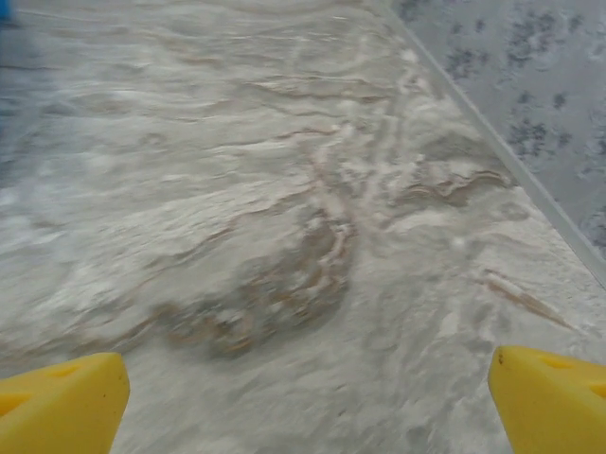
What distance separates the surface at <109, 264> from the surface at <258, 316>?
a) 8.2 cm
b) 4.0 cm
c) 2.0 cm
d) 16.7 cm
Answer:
a)
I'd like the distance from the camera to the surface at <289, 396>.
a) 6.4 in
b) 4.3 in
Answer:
a)
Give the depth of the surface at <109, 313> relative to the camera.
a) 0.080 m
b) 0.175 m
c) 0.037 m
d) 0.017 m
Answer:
b)
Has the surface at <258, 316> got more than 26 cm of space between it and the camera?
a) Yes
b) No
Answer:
b)
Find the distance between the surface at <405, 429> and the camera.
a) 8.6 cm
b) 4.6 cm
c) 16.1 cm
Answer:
c)
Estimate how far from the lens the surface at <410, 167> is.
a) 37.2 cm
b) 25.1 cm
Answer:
b)
